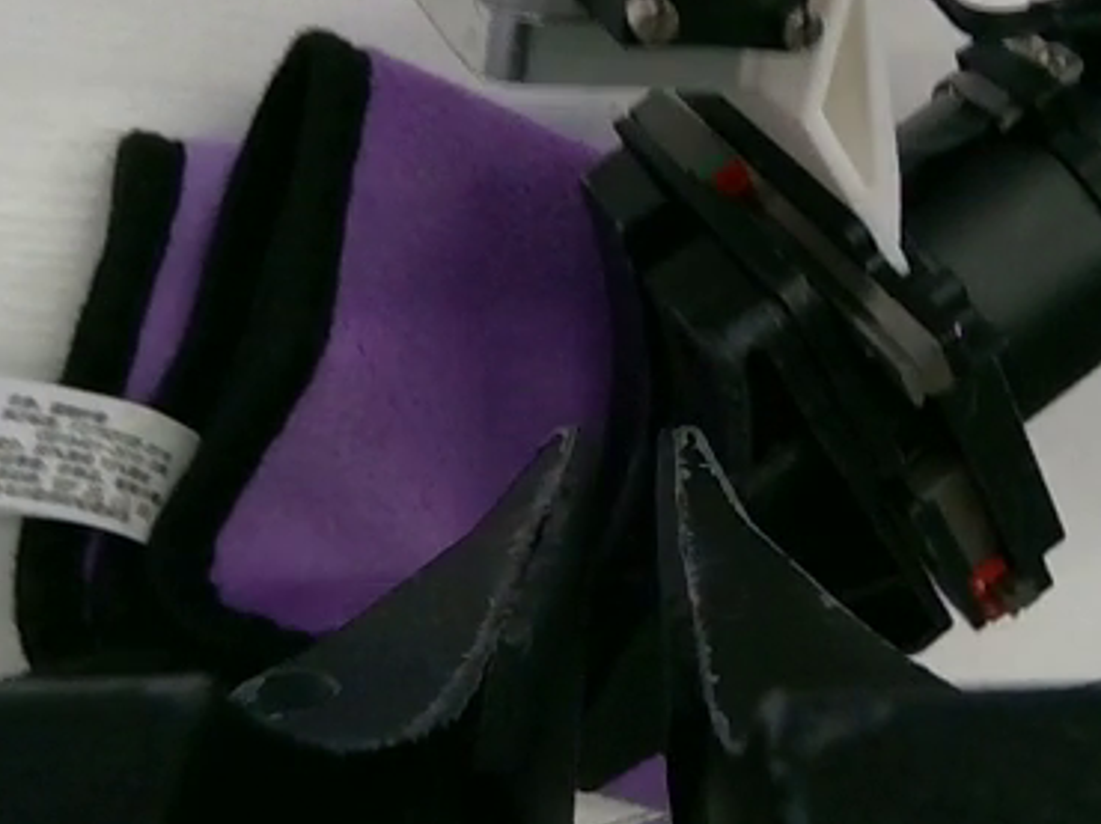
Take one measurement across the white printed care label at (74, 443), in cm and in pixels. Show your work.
Actual size: about 2.1 cm
Endpoints: (58, 520), (85, 395)
Size in the image = sqrt((85 - 58)^2 + (520 - 395)^2) = 128 px
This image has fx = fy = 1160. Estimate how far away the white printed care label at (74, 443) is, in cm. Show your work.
Distance from the camera = focal length * actual size / size in the image = 1160 * 2.1 / 128 = 19.0 cm
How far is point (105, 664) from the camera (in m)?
0.189
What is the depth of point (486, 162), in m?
0.228
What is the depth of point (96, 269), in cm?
20.7
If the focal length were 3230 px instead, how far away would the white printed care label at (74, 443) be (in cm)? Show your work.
Distance from the camera = focal length * actual size / size in the image = 3230 * 2.1 / 128 = 53.0 cm
